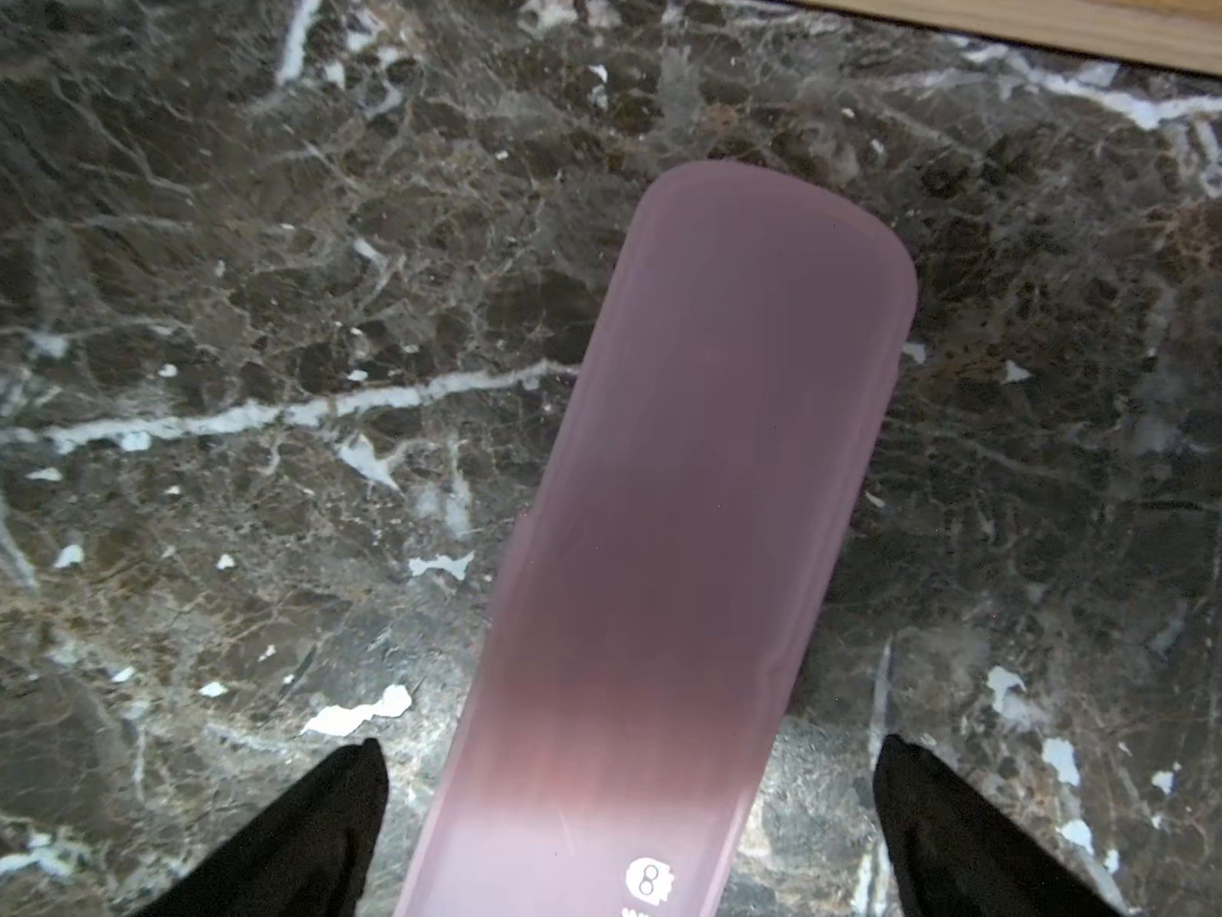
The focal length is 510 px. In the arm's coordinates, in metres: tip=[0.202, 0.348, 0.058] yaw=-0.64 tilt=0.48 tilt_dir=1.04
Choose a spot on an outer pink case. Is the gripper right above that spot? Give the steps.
Outer pink case: at (654, 737)
Spot straight below the gripper: (633, 695)
Gap right in the picture ≈ 0.005 m
Gap up in the picture ≈ -0.010 m
Picture right, in the arm's axes = (cos(yaw), sin(yaw)) = (cos(-0.64), sin(-0.64)) = (0.802, -0.597)
Picture up, in the arm's axes = (-sin(yaw), cos(yaw)) = (0.597, 0.802)
Move = gap right * picture right + gap up * picture up = 0.005 * (0.802, -0.597) + (-0.010) * (0.597, 0.802) = (-0.002, -0.011) m
New position = tip + move = (0.202, 0.348) + (-0.002, -0.011) = (0.200, 0.337) m
Distance to move = sqrt((-0.002)^2 + (-0.011)^2) = 0.011 m
Lined up (within 0.02 m)? 0.011 < 0.02, so yes
